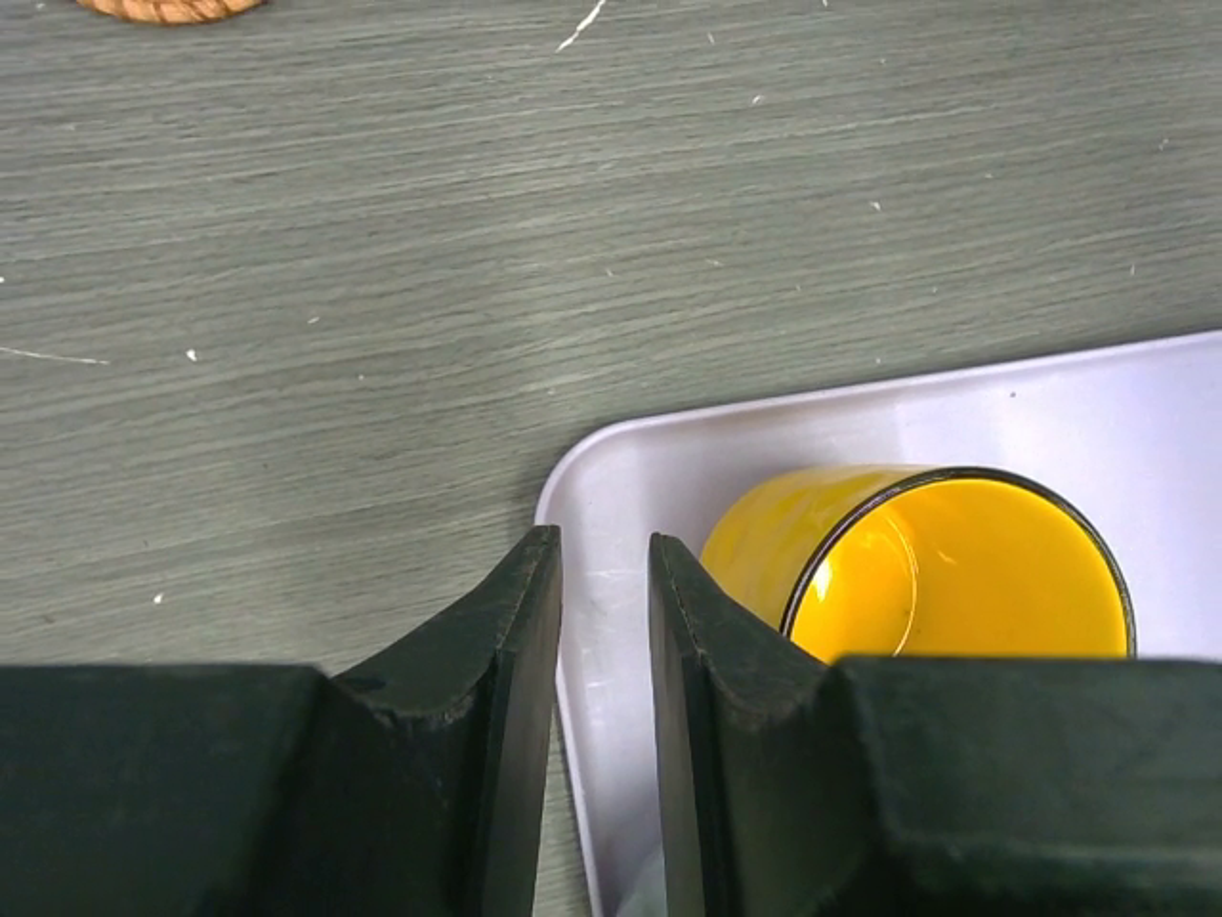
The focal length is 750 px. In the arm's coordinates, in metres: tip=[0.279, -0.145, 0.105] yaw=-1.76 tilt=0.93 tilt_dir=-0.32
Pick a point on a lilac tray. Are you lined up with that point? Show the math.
Lilac tray: at (631, 478)
Spot straight below the gripper: (554, 525)
Error right in the image ≈ 0.024 m
Error up in the image ≈ 0.015 m
Image right, in the arm's axes = (cos(yaw), sin(yaw)) = (cos(-1.76), sin(-1.76)) = (-0.188, -0.982)
Image up, in the arm's axes = (-sin(yaw), cos(yaw)) = (0.982, -0.188)
Move = error right * image right + error up * image up = 0.024 * (-0.188, -0.982) + 0.015 * (0.982, -0.188) = (0.010, -0.026) m
New position = tip + move = (0.279, -0.145) + (0.010, -0.026) = (0.289, -0.171) m
Length of the move = sqrt(0.010^2 + (-0.026)^2) = 0.028 m
Lined up (within 0.02 m)? 0.028 >= 0.02, so no
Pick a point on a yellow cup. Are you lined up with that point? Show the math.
Yellow cup: at (898, 564)
Spot straight below the gripper: (554, 525)
Error right in the image ≈ 0.110 m
Error up in the image ≈ -0.012 m
Image right, in the arm's axes = (cos(yaw), sin(yaw)) = (cos(-1.76), sin(-1.76)) = (-0.188, -0.982)
Image up, in the arm's axes = (-sin(yaw), cos(yaw)) = (0.982, -0.188)
Move = error right * image right + error up * image up = 0.110 * (-0.188, -0.982) + (-0.012) * (0.982, -0.188) = (-0.032, -0.106) m
New position = tip + move = (0.279, -0.145) + (-0.032, -0.106) = (0.247, -0.251) m
Length of the move = sqrt((-0.032)^2 + (-0.106)^2) = 0.111 m
Lined up (within 0.02 m)? 0.111 >= 0.02, so no
